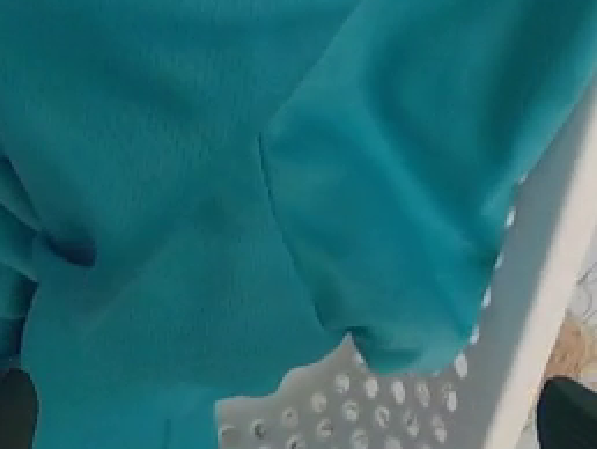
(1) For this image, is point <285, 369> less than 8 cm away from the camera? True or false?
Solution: false
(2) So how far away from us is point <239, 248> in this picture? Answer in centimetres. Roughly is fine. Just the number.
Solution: 17
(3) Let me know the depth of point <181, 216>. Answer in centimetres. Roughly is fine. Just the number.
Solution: 14
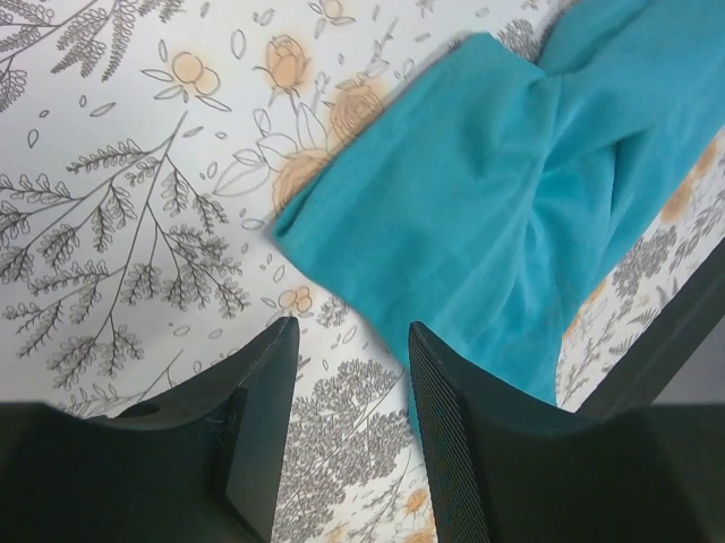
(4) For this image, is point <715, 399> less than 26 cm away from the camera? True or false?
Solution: false
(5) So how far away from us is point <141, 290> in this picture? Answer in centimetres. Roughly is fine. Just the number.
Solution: 18
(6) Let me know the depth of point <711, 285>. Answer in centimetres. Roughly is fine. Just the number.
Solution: 46
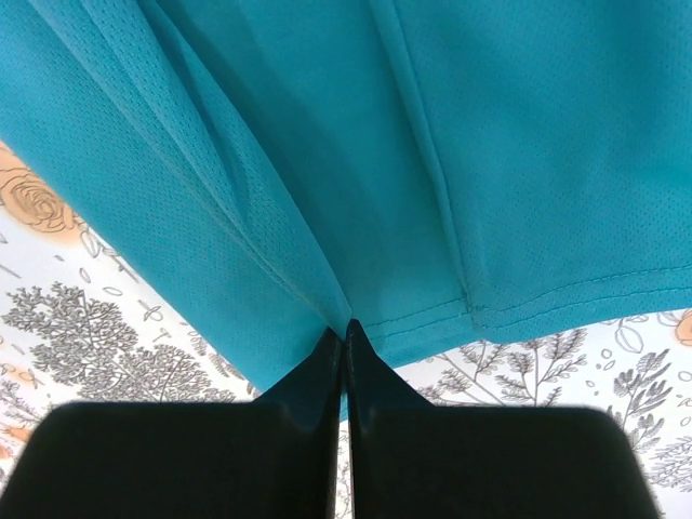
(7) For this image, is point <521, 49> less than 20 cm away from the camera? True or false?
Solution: true
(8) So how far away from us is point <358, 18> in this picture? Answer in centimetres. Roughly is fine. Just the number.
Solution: 11
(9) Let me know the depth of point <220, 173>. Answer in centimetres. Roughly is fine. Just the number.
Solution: 12
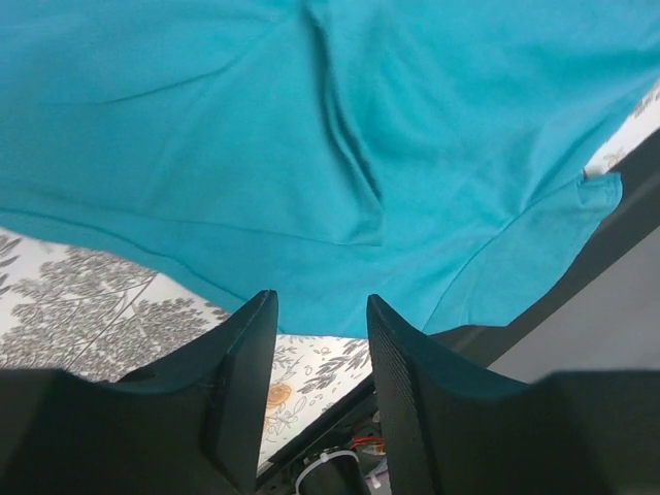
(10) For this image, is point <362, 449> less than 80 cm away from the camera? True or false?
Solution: true
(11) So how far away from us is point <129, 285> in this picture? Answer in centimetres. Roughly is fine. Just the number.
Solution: 23
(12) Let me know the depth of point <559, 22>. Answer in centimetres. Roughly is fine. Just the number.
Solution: 23
